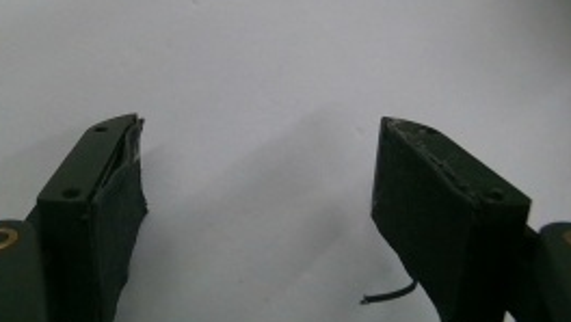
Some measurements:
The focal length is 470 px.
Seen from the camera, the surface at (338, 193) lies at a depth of 13.5 cm.
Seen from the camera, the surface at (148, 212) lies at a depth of 11.8 cm.
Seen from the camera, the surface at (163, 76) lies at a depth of 13.2 cm.
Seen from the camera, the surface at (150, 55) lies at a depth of 13.4 cm.
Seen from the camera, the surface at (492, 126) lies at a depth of 15.8 cm.
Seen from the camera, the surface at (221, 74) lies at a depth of 13.8 cm.
